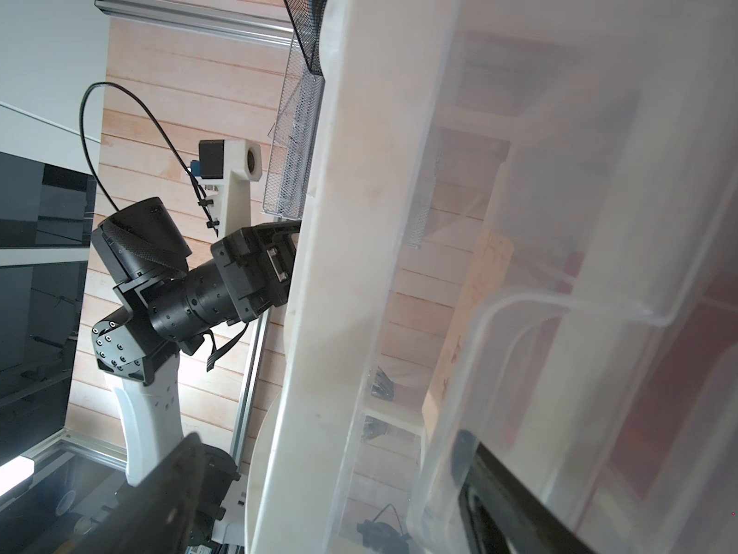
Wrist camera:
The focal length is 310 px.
* **Euclidean distance the spot at (241, 246) to the spot at (123, 327) (metres):** 0.14
* **Euclidean distance the spot at (164, 468) to the spot at (496, 497) (metres):** 0.08
* **sensor-to-spot at (496, 497) distance (metres):** 0.08
* **depth of the spot at (123, 327) (metres):** 0.25
